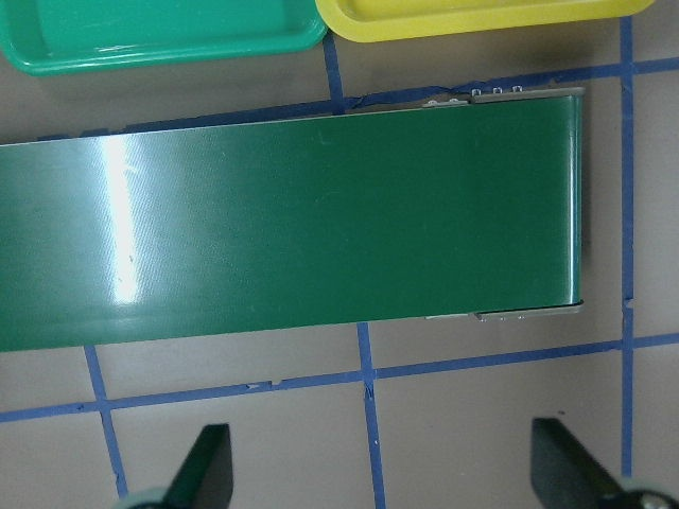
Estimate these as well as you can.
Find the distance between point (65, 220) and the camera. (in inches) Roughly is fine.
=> Depth: 14 in.
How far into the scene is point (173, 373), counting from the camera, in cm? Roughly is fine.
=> Around 45 cm.
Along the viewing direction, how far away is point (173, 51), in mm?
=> Approximately 369 mm.
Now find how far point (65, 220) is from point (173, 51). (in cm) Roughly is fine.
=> About 15 cm apart.
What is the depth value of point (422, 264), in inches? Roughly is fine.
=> It's roughly 14 in from the lens.
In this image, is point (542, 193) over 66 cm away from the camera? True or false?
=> False
